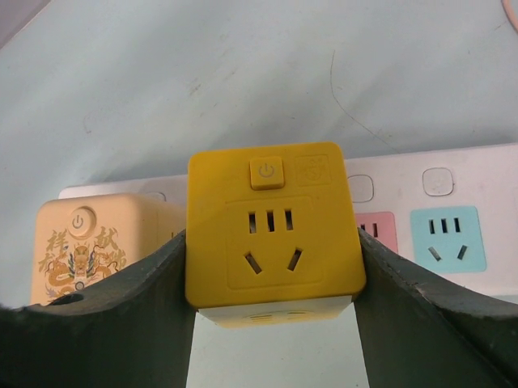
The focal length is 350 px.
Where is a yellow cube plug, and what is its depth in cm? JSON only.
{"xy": [273, 242], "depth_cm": 11.5}
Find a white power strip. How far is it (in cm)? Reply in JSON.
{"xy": [464, 208], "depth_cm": 18.2}
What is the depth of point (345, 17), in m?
0.251
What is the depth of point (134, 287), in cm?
8.4
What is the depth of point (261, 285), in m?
0.110
